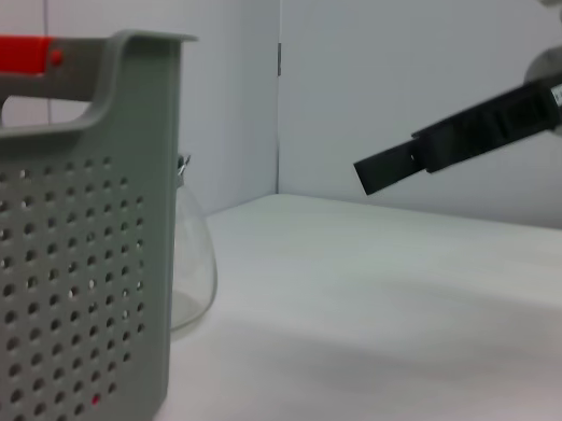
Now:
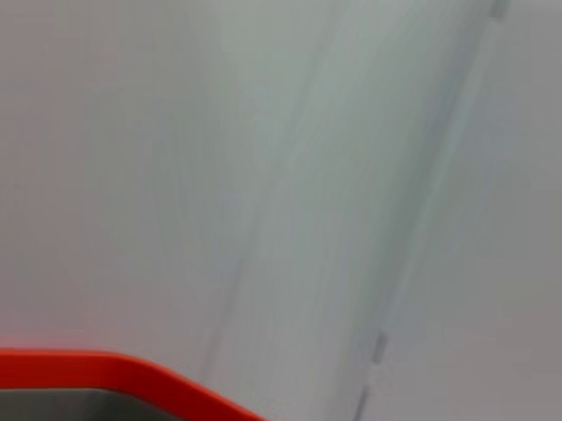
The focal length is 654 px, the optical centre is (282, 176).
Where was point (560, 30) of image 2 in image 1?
out of view
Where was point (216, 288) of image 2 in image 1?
out of view
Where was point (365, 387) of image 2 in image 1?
[271, 100]
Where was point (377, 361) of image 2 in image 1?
[276, 73]
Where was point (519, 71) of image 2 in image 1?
out of view
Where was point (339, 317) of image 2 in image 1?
[208, 21]
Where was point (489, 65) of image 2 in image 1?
out of view
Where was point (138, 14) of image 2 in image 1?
out of view
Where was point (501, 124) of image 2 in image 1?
out of view
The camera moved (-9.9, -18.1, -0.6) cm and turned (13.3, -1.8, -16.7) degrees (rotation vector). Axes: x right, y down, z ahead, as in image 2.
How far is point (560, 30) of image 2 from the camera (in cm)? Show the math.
Match in image 1: out of view, so can't triangulate
Estimated depth: about 86.7 cm
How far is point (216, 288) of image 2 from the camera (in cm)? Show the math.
Match in image 1: out of view, so can't triangulate
Estimated depth: about 55.9 cm
